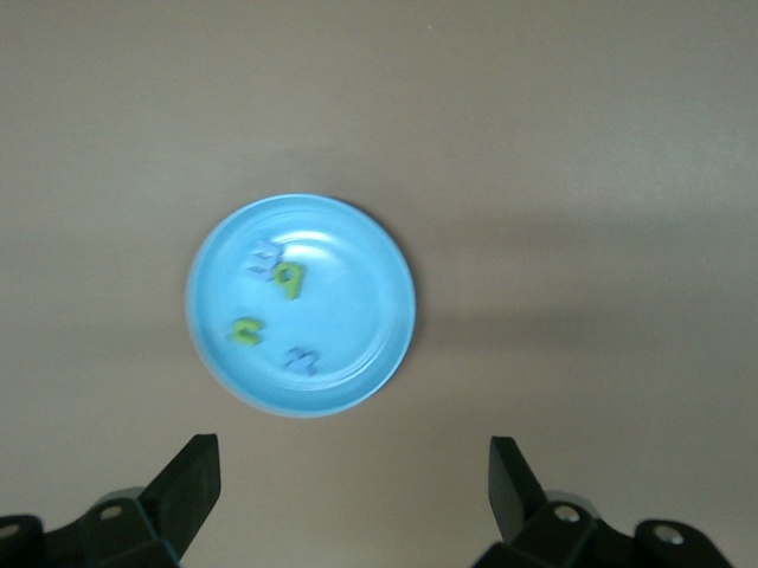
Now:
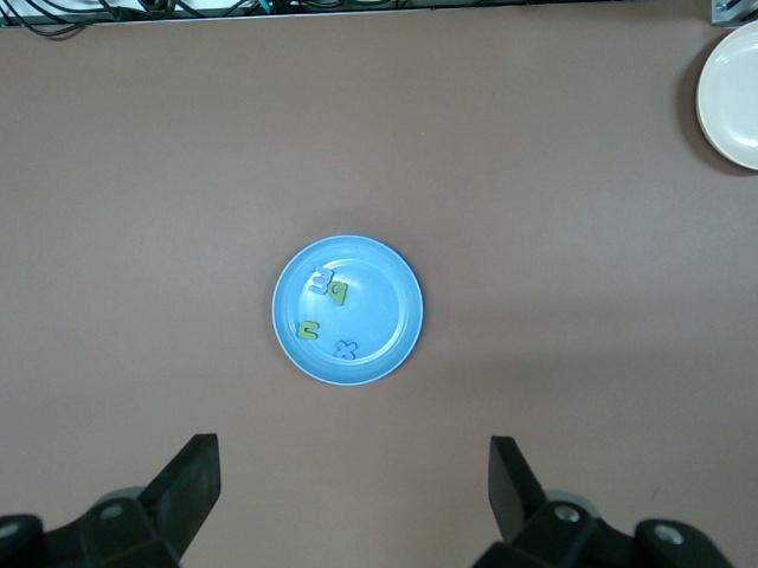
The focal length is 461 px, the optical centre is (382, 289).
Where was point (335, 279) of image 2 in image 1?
[287, 259]
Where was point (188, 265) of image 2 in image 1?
[70, 229]
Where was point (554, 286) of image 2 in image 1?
[620, 283]
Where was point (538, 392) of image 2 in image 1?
[578, 432]
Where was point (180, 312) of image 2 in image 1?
[64, 298]
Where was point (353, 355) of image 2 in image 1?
[312, 371]
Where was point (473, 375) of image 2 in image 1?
[485, 405]
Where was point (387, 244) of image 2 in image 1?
[367, 207]
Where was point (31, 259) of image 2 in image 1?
out of view
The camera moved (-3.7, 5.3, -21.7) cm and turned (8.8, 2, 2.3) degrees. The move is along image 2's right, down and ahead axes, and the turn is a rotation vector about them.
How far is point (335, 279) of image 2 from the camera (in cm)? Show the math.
Match in image 1: (287, 259)
Lens distortion: small
Corrected for the turn = (287, 259) rotated by (-8.8, -2, -2.3) degrees = (270, 334)
Disparity in x = 270 - 335 = -65 px
Pixels from centre = 270 - 382 = -112 px
Depth = (focal length * move right - pixels from centre * move ahead) / disparity = (461 * (-3.7) - (-112) * (-21.7)) / (-65) = (-1705.7 - 2430.4) / (-65) = -4136.1 / (-65) = 63.6 cm
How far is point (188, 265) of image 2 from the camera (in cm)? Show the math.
Match in image 1: (70, 229)
Lens distortion: small
Corrected for the turn = (70, 229) rotated by (-8.8, -2, -2.3) degrees = (47, 313)
Disparity in x = 47 - 188 = -141 px
Pixels from centre = 47 - 382 = -335 px
Depth = (focal length * move right - pixels from centre * move ahead) / disparity = (461 * (-3.7) - (-335) * (-21.7)) / (-141) = (-1705.7 - 7269.5) / (-141) = -8975.2 / (-141) = 63.7 cm
